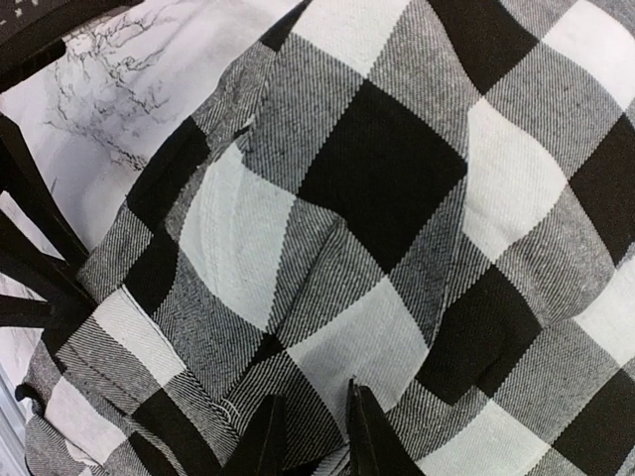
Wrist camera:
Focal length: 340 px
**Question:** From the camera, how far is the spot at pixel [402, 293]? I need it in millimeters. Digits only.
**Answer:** 92

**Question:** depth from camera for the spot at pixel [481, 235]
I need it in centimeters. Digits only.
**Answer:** 8.8

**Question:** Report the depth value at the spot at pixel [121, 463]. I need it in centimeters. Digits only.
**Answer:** 11.1

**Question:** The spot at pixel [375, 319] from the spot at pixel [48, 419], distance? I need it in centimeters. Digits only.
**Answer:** 15.9

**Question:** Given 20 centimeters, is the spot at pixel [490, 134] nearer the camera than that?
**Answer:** yes

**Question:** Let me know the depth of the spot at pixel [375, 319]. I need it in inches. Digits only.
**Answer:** 3.6

